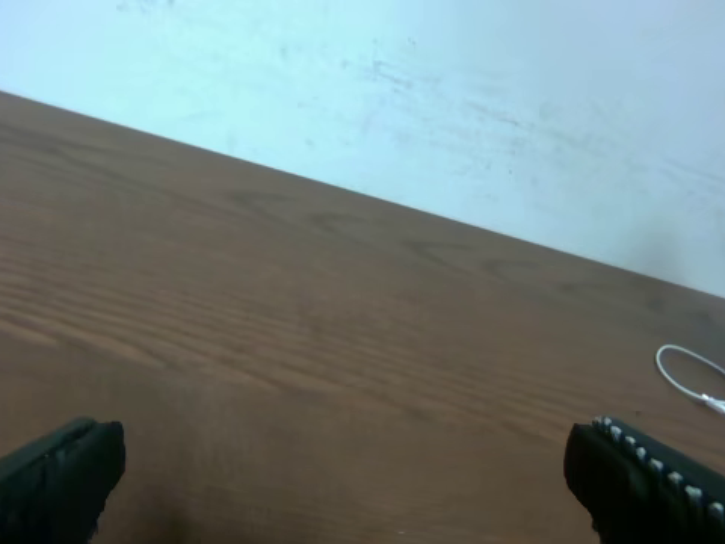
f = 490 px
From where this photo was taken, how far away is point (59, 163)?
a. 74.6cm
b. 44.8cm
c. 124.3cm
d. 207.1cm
b.

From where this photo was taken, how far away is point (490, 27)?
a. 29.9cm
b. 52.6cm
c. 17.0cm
b.

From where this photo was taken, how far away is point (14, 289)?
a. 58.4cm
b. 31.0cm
b.

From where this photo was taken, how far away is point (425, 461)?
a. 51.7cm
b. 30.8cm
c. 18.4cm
b.

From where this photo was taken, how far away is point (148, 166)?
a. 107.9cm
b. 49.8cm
b.

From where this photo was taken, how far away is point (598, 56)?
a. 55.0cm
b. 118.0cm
a.

